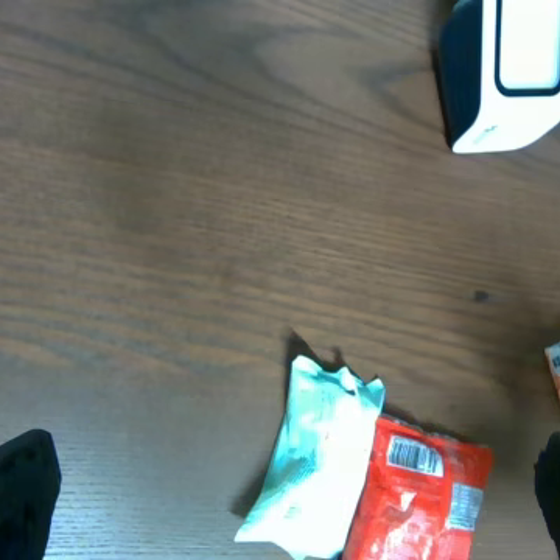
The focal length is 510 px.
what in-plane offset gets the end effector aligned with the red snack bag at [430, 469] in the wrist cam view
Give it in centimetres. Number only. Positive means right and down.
(9.9, 21.1)

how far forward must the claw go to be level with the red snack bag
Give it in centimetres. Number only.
19.7

